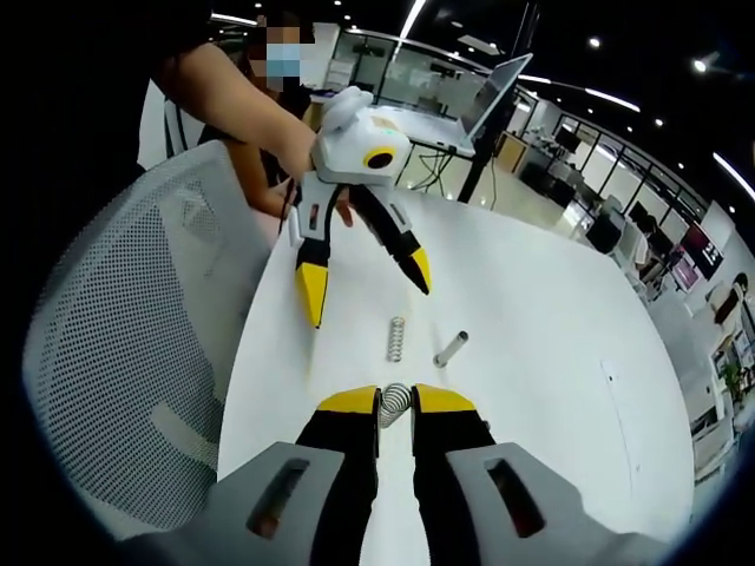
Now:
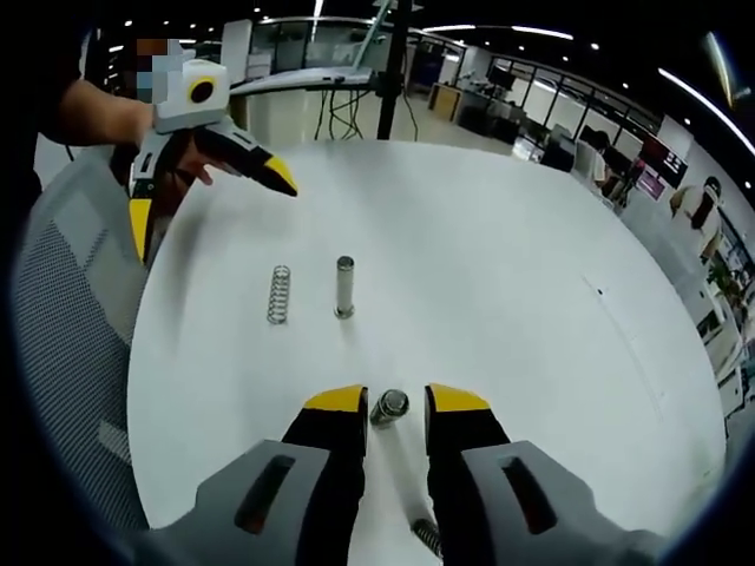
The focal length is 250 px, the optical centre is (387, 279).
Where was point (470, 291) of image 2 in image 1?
[521, 363]
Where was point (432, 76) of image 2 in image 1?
[503, 124]
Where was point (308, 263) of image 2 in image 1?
[416, 318]
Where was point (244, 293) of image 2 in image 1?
[366, 331]
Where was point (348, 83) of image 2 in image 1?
[459, 153]
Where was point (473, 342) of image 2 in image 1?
[517, 399]
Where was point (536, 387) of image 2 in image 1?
[549, 437]
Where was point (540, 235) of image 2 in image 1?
[577, 322]
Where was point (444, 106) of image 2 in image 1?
[508, 156]
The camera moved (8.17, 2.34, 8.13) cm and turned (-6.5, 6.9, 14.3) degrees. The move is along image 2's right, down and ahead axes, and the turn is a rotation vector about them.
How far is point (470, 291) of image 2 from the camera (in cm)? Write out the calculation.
Same point in image 1: (521, 363)
Lens distortion: too large to triangulate
Estimated depth ≈ 24.3 cm
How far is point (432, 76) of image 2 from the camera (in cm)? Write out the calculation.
Same point in image 1: (503, 124)
Lens distortion: too large to triangulate
Estimated depth ≈ 401.4 cm
